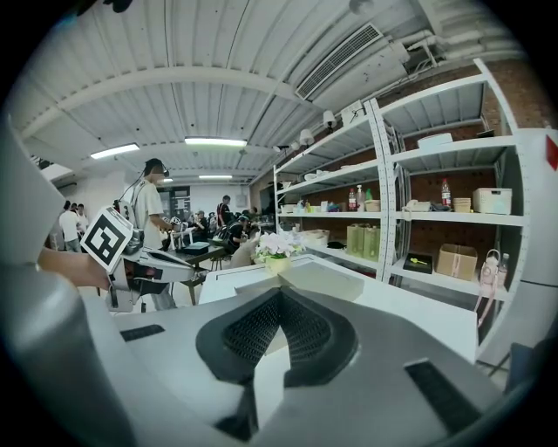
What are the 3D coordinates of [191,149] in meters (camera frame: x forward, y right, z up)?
(2.783, -2.289, 1.912)

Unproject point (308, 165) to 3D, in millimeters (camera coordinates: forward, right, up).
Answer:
(2177, 495, 1018)

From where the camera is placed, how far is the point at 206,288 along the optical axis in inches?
17.26

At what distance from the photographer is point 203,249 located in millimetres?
1344

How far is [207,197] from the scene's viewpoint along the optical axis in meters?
5.342

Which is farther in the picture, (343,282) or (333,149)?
(333,149)

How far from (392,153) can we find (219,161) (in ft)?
14.966

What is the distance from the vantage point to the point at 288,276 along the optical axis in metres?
0.437

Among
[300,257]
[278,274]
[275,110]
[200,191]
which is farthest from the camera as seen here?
[200,191]

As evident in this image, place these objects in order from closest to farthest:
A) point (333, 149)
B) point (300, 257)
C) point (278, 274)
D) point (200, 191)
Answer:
point (278, 274) < point (300, 257) < point (333, 149) < point (200, 191)

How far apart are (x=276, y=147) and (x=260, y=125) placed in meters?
0.733

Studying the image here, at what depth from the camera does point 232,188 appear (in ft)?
18.930

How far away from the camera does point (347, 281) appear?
0.367 meters

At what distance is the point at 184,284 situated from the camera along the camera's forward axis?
1.259m

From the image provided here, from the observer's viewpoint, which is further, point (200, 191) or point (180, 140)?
point (200, 191)

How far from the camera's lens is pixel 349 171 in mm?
1106

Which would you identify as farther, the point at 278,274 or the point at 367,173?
the point at 367,173

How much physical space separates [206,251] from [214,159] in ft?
11.725

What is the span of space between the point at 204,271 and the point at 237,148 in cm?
317.4

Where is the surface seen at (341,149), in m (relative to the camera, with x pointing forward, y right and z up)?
(1.531, 0.815, 0.981)

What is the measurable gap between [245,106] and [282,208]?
1911mm

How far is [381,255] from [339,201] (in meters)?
1.248

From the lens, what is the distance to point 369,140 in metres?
1.212
